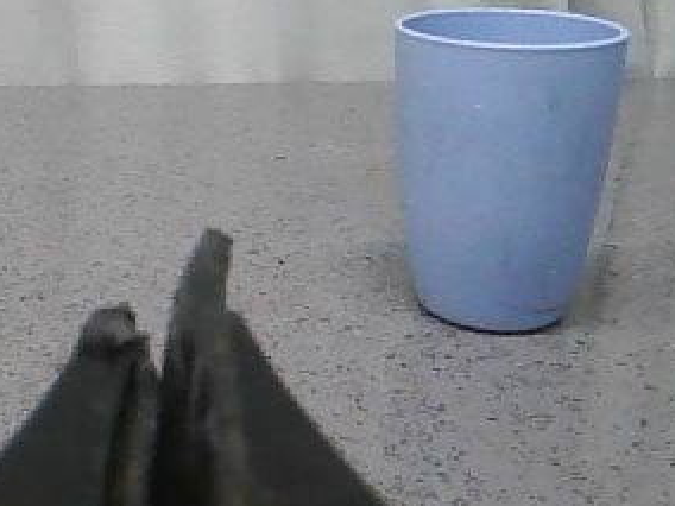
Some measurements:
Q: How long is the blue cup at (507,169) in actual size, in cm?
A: About 12 cm
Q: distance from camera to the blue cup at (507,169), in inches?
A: About 15 in
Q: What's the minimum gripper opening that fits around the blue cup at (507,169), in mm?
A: About 69 mm
